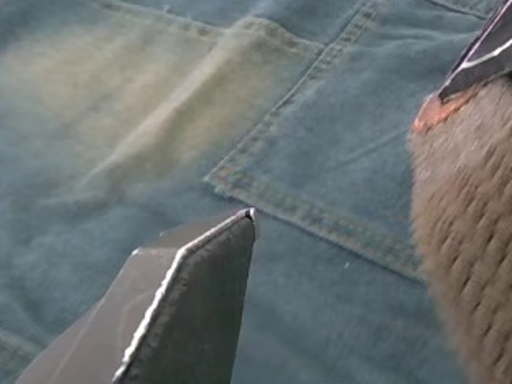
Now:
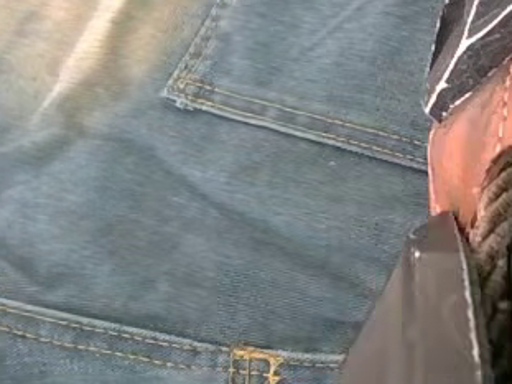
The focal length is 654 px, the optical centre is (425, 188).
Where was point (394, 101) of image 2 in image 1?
[413, 220]
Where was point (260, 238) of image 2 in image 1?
[264, 320]
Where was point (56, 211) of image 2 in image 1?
[80, 264]
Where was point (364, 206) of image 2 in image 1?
[367, 308]
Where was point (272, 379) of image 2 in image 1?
out of view
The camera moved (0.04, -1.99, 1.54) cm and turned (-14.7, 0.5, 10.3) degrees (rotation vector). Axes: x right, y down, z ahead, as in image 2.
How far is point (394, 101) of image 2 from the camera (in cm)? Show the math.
Same point in image 1: (413, 220)
Lens distortion: small
With the camera's turn undone = (413, 220) rotated by (14.7, -0.5, -10.3) degrees = (398, 53)
Parallax in y = 53 - 101 = -48 px
Pixels from centre = 53 - 188 = -135 px
Depth = (focal length * move down - pixels from centre * move ahead) / parallax = (654 * (-1.99) - (-135) * 1.54) / (-48) = (-1301.46 - (-207.9)) / (-48) = -1093.56 / (-48) = 22.8 cm
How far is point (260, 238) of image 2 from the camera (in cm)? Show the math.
Same point in image 1: (264, 320)
Lens distortion: small
With the camera's turn undone = (264, 320) rotated by (14.7, -0.5, -10.3) degrees = (273, 178)
Parallax in y = 178 - 238 = -60 px
Pixels from centre = 178 - 188 = -10 px
Depth = (focal length * move down - pixels from centre * move ahead) / parallax = (654 * (-1.99) - (-10) * 1.54) / (-60) = (-1301.46 - (-15.4)) / (-60) = -1286.06 / (-60) = 21.4 cm
